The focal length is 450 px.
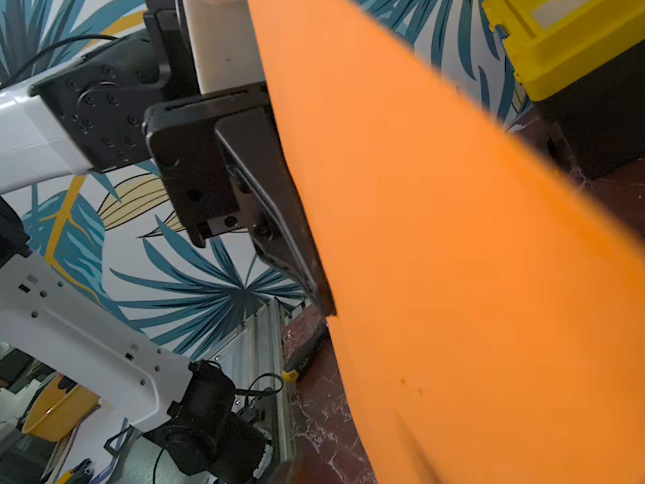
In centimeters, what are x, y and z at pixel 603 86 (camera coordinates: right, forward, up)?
(28.7, 40.9, 14.8)

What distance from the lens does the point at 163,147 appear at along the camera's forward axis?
0.187 m

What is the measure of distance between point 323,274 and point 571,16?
16.51 inches

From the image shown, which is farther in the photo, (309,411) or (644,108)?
(309,411)

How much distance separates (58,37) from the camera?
0.653m

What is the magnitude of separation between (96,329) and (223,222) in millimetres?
305

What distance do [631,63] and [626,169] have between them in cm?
12.2

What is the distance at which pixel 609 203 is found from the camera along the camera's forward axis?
17.78 inches

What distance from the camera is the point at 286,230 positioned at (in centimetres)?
15.2

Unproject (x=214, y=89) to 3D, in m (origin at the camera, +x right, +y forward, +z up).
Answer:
(-0.043, 0.193, 0.059)

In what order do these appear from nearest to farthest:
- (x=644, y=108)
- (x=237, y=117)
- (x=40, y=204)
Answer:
(x=237, y=117) → (x=644, y=108) → (x=40, y=204)

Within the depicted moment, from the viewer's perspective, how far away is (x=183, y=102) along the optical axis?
191 mm

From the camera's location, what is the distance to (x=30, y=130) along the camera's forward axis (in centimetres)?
30.1

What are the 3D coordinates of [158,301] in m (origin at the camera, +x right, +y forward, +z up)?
(-0.273, 0.835, -0.094)

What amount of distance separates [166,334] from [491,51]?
2.429ft

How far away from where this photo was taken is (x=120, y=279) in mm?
807

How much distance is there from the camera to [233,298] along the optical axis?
85.5 centimetres

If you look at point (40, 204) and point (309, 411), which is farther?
point (40, 204)

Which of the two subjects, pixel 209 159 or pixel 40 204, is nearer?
pixel 209 159

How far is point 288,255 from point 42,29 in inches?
25.16

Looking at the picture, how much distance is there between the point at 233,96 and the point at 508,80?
0.707 metres

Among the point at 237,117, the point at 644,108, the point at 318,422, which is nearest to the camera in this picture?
the point at 237,117

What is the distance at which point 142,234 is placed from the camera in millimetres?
780
